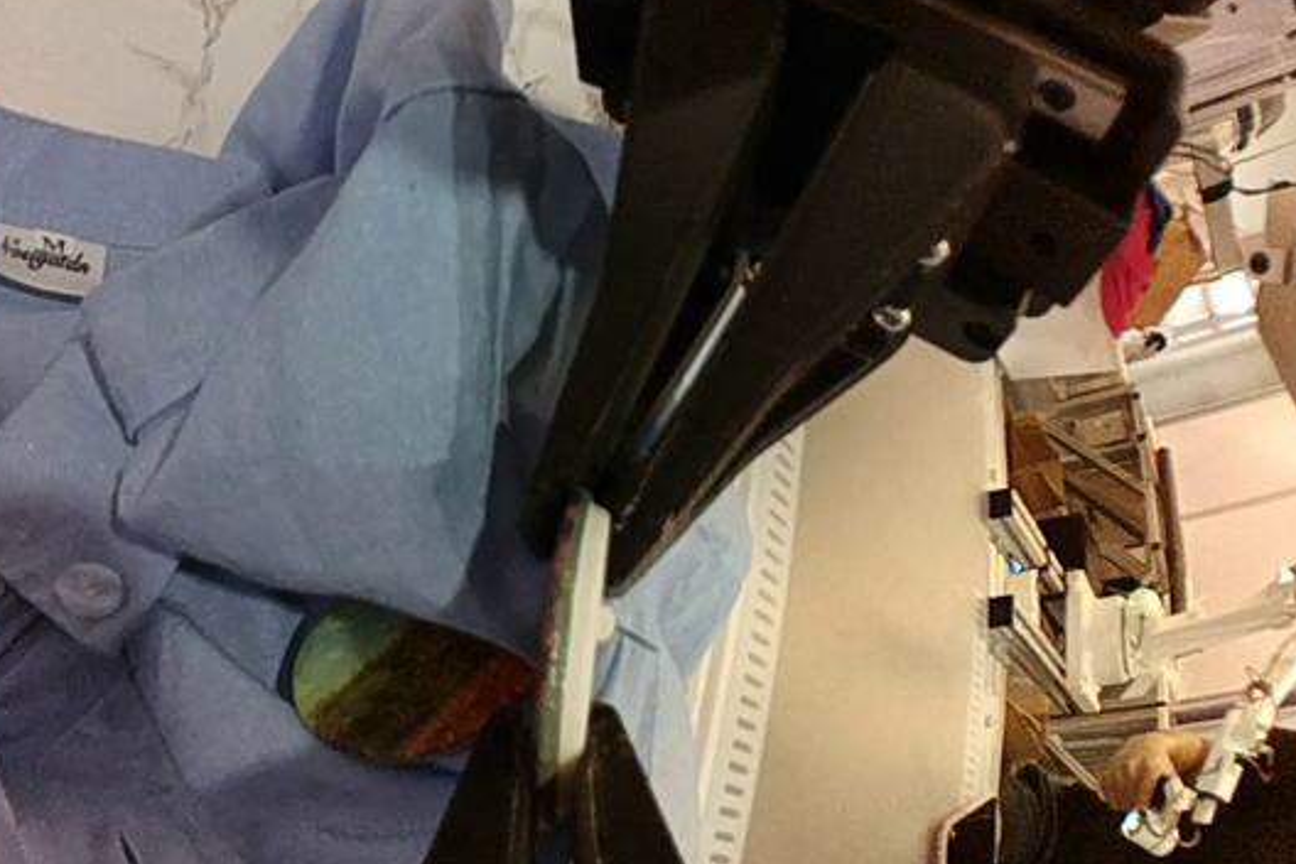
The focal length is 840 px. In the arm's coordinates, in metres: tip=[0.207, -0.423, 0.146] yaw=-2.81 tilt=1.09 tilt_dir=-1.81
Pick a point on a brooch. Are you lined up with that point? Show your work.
Brooch: at (413, 695)
Where the gripper would land if lowered vertically: (448, 731)
Error right in the picture ≈ -0.006 m
Error up in the picture ≈ 0.005 m
Picture right, in the arm's axes = (cos(yaw), sin(yaw)) = (cos(-2.81), sin(-2.81)) = (-0.946, -0.326)
Picture up, in the arm's axes = (-sin(yaw), cos(yaw)) = (0.326, -0.946)
Move = error right * picture right + error up * picture up = -0.006 * (-0.946, -0.326) + 0.005 * (0.326, -0.946) = (0.007, -0.003) m
Target = tip + move = (0.207, -0.423) + (0.007, -0.003) = (0.214, -0.426) m
Length of the move = sqrt(0.007^2 + (-0.003)^2) = 0.008 m
Lined up (within 0.02 m)? 0.008 < 0.02, so yes
